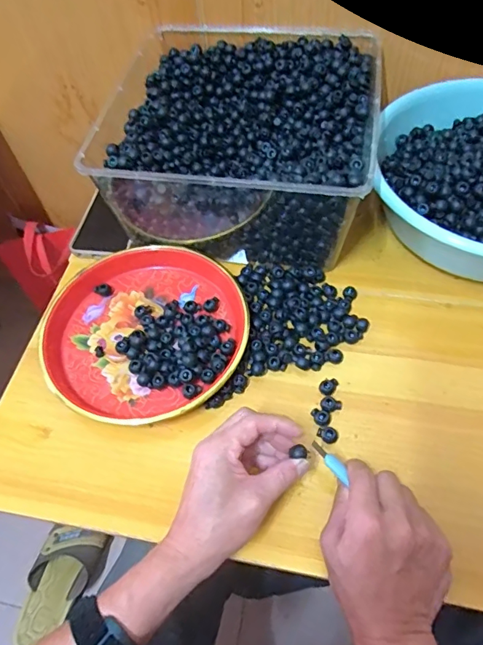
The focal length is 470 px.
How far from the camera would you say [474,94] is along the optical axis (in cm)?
51.9

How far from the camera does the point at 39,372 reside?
1.585ft

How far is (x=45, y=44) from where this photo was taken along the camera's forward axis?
24.54 inches

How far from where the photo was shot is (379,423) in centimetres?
45.4

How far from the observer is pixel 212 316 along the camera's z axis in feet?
1.72

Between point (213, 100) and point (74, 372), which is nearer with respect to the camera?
point (74, 372)

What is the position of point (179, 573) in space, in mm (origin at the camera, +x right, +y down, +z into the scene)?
(-46, 183, 346)

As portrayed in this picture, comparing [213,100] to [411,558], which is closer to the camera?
[411,558]

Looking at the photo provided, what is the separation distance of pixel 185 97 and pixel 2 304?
0.77 meters

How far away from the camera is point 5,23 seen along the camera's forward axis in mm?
607

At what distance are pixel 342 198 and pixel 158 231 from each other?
0.21 meters

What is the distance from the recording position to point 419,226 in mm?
490

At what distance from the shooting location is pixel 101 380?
19.41 inches

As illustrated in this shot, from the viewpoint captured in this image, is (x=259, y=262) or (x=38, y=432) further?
(x=259, y=262)

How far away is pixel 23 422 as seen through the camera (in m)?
0.47

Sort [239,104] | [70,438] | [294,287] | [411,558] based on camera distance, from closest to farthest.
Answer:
[411,558]
[70,438]
[294,287]
[239,104]

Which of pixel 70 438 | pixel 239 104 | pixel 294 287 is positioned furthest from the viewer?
pixel 239 104

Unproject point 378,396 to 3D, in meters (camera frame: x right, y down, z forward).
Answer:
(0.136, 0.073, 0.468)

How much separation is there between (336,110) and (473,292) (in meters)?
0.25

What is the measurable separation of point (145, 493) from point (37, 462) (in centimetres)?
11.3

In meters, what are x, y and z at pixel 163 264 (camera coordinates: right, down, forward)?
(-0.092, -0.067, 0.551)

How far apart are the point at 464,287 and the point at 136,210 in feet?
1.21

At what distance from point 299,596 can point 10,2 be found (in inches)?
37.06
